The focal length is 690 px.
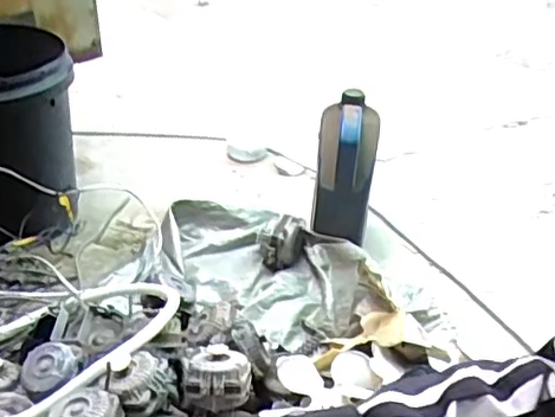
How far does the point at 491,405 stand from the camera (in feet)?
1.14

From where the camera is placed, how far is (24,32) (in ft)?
4.62

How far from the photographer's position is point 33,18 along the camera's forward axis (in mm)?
1523

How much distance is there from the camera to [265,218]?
1328mm

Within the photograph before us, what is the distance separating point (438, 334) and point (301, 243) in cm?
28.7

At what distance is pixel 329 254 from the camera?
1225 mm

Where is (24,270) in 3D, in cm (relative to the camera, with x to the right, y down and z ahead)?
(-44.4, 10.9, 119.9)

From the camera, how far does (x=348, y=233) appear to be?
130.3cm

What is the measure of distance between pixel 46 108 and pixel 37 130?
0.04 meters

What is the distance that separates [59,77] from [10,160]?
0.17m

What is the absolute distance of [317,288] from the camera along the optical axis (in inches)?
47.32

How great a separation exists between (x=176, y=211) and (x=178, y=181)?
0.33m

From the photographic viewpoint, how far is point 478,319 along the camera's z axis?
118.5 cm

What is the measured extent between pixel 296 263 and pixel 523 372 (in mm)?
888

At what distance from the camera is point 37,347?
0.96 meters

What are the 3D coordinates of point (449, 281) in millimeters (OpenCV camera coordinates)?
(308, 131, 1248)

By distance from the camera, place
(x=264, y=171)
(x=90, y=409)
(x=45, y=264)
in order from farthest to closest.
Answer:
(x=264, y=171) > (x=45, y=264) > (x=90, y=409)

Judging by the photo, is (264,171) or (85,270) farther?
(264,171)

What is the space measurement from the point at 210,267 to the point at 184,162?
0.45 m

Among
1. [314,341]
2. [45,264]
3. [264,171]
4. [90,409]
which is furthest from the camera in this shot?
[264,171]

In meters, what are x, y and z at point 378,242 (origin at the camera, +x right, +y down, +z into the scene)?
(0.194, 0.066, 1.341)

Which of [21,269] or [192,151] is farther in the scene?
[192,151]

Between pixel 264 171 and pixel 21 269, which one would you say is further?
pixel 264 171
